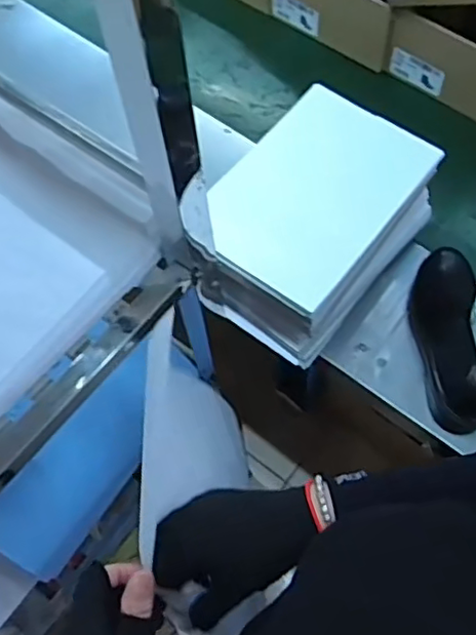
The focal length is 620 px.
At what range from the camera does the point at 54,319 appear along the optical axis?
2.000 ft

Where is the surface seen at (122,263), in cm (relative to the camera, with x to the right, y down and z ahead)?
(-11.5, -5.5, 63.3)

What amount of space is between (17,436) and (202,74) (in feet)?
2.455

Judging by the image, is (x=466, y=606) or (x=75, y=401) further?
(x=75, y=401)

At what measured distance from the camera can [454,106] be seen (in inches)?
41.06

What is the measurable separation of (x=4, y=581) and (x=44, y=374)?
1.583ft

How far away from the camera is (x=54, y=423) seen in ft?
2.014

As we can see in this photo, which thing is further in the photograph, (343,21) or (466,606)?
(343,21)

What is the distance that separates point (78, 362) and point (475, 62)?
31.22 inches

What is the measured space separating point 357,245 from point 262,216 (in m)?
0.144

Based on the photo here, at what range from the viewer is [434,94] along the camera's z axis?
1.053 meters

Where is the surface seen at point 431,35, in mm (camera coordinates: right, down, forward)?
(320, -466, 1002)

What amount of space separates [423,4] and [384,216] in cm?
40.4

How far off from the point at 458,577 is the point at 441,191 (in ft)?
2.691

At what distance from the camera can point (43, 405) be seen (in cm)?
60.1

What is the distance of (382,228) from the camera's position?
82.9 centimetres

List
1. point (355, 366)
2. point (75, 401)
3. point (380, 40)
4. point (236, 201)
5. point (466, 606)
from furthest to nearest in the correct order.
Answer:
1. point (380, 40)
2. point (236, 201)
3. point (355, 366)
4. point (75, 401)
5. point (466, 606)

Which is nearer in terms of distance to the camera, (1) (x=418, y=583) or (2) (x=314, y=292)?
(1) (x=418, y=583)

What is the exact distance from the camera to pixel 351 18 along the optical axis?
1.055 metres

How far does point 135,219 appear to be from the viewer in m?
0.646

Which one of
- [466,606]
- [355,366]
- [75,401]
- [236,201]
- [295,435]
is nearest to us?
[466,606]

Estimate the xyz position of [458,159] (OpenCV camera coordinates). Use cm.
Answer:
(39.3, -28.2, 107.6)

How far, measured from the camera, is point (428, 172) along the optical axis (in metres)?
0.790
